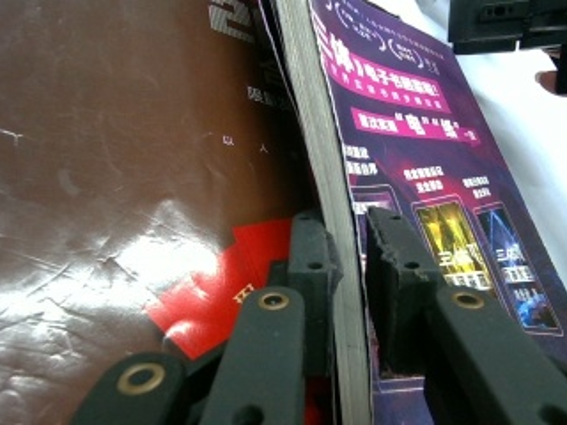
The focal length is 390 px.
Query: So is the point at (287, 197) further from the camera than 4 inches, would you say? Reply YES or NO.
Result: YES
Query: Estimate depth: the point at (218, 301). Tell me briefly.
Result: Looks like 3.9 inches.
Query: Give me the depth of the point at (137, 294). Tell me briefly.
Result: Estimated at 3.5 inches.
Query: So how far away from us is the point at (132, 275) in this picture? Tell me briefly.
Result: 3.6 inches or so.
Query: 5 inches — is the point at (91, 374) closer than that to the camera? Reply YES or NO.
Result: YES
